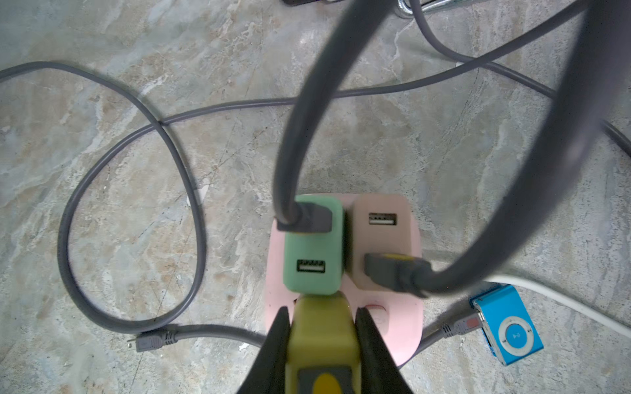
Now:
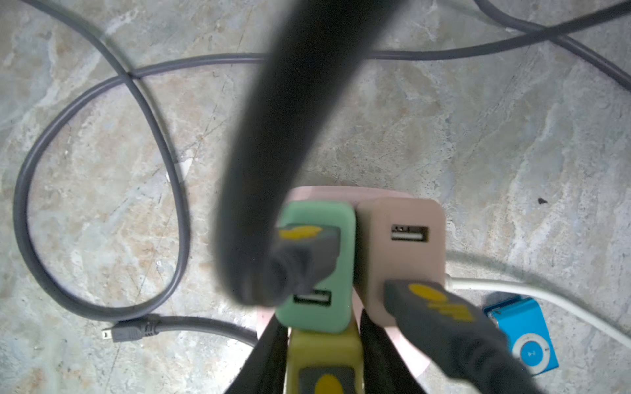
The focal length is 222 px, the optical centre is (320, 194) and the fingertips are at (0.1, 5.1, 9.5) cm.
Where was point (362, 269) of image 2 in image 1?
[349, 254]
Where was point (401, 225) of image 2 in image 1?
[376, 213]
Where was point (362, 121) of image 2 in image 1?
[348, 145]
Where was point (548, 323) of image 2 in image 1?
[529, 308]
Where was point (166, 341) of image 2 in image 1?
[183, 350]
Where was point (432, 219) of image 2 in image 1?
[400, 208]
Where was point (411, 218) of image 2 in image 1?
[383, 207]
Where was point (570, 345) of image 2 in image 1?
[554, 329]
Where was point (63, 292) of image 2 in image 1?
[94, 309]
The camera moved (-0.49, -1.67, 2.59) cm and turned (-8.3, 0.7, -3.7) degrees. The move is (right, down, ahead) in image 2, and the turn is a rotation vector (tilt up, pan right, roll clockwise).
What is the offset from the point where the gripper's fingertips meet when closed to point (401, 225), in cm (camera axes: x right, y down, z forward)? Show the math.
Match in image 1: (376, 213)
Lens distortion: small
With the camera's turn undone = (376, 213) rotated by (8.3, -0.7, 3.7) degrees = (373, 184)
Disparity in y = 184 - 225 = -41 px
Pixels from centre = 184 - 194 = -10 px
Depth = (focal length * move down - pixels from centre * move ahead) / disparity = (222 * (-1.67) - (-10) * 2.59) / (-41) = (-370.74 - (-25.9)) / (-41) = -344.84 / (-41) = 8.4 cm
Right of the camera = (x - centre x) * depth / focal length = (401 - 320) * 8.4 / 222 = 3.1 cm
Down from the camera = (y - centre y) * depth / focal length = (225 - 194) * 8.4 / 222 = 1.2 cm
Offset = (right, down, depth) - fingertips = (3.1, 1.2, 8.4) - (0.1, 5.1, 9.5) = (3.0, -3.9, -1.1) cm
If I closed now, would that point be between the fingertips? no
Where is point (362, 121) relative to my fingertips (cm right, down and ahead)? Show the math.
Match in image 1: (348, 145)
Lens distortion: small, but non-square pixels can throw off triangulation
Depth by eye ~ 15.3 cm
Right of the camera ~ 2.9 cm
Down from the camera ~ -4.7 cm
Offset = (right, down, depth) - fingertips = (2.9, -4.7, 15.3) - (0.1, 5.1, 9.5) = (2.8, -9.8, 5.8) cm
If I closed now, would that point be between the fingertips? no
